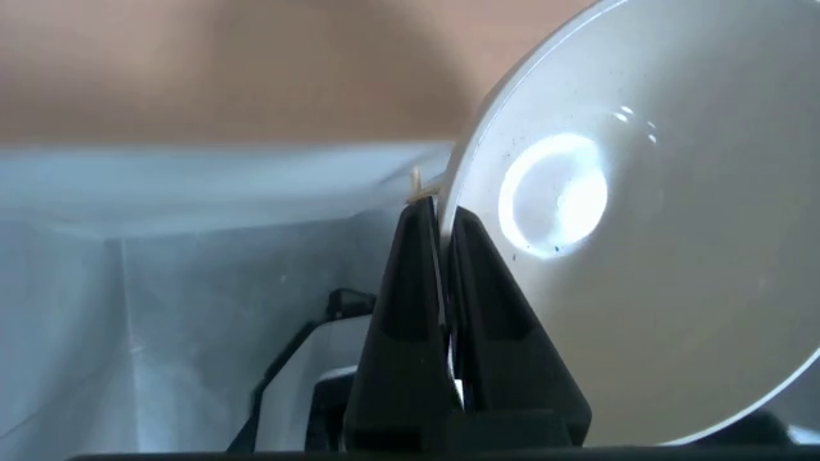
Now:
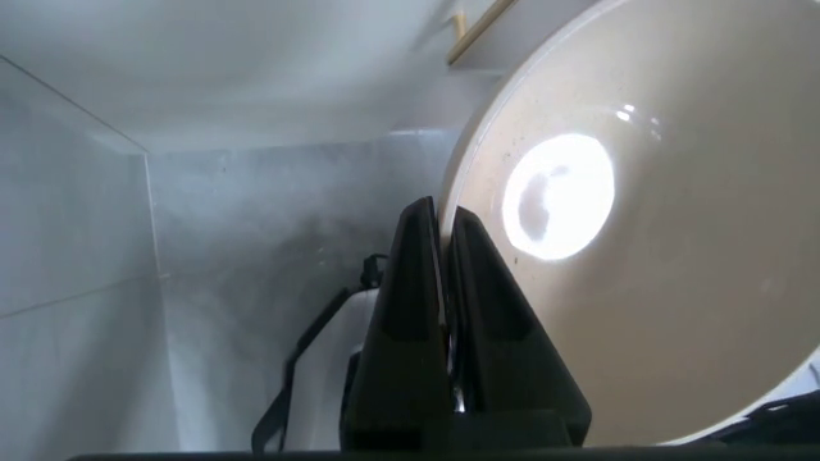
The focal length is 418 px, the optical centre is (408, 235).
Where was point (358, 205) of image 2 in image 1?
[325, 275]
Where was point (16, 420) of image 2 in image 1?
out of view
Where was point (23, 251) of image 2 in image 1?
[22, 361]
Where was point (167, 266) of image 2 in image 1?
[139, 341]
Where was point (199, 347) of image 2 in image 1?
[168, 418]
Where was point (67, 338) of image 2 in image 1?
[50, 433]
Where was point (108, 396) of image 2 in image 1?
out of view
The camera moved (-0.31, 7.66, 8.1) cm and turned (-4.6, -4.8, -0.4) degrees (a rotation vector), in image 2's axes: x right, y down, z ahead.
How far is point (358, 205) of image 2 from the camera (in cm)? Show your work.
In image 1: (325, 275)
Lens distortion: small
Without the rotation = (325, 275) rotated by (4.6, 4.8, 0.4) degrees = (361, 241)
Parallax in y = 241 - 205 = 36 px
Pixels from centre = 241 - 235 = 6 px
Depth = (focal length · move down - pixels from centre · move ahead) / parallax = (418 · 7.66 - 6 · 8.1) / 36 = (3201.88 - 48.6) / 36 = 3153.28 / 36 = 87.6 cm
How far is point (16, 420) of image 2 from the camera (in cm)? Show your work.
In image 1: out of view, so can't triangulate
Estimated depth ≈ 36.3 cm
